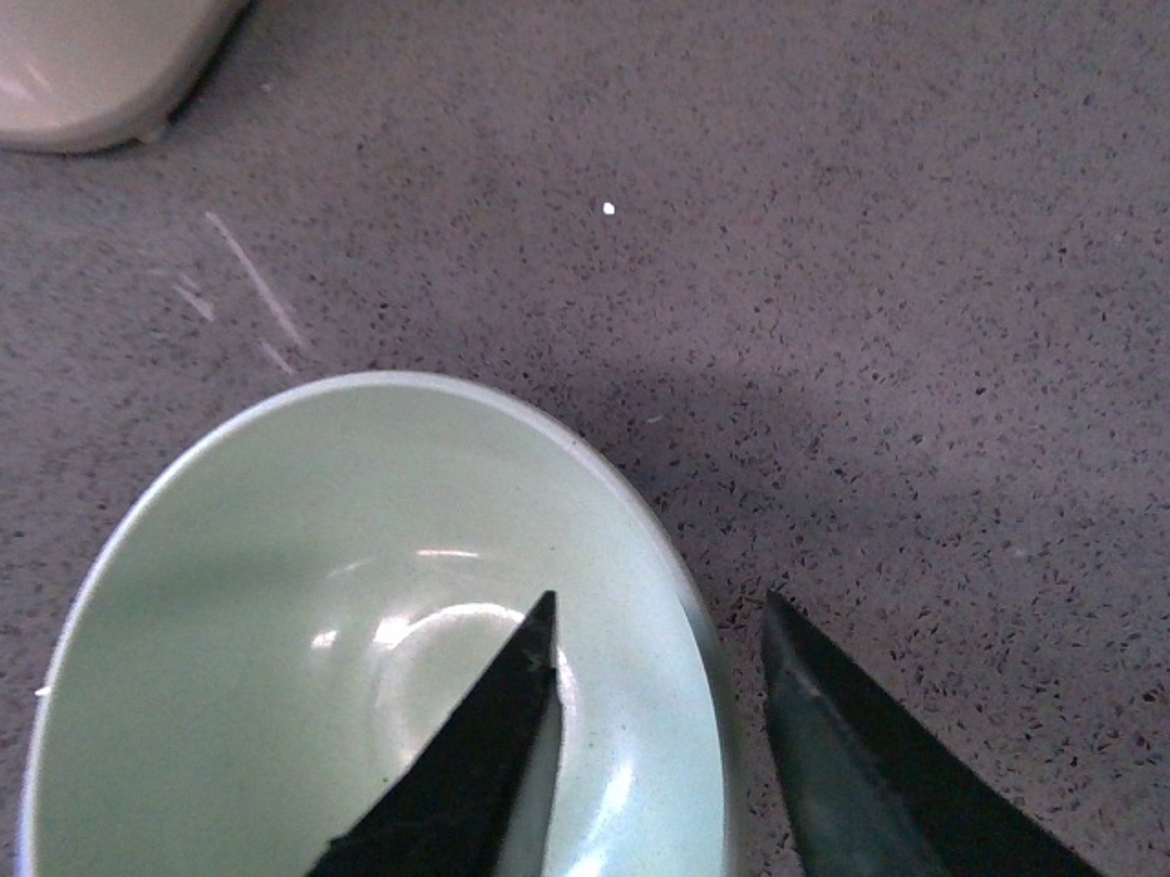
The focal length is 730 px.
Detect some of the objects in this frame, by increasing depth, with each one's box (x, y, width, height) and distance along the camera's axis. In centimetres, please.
1. pale green cup: [18, 373, 728, 504], 15.6 cm
2. white plastic object: [0, 0, 247, 152], 21.4 cm

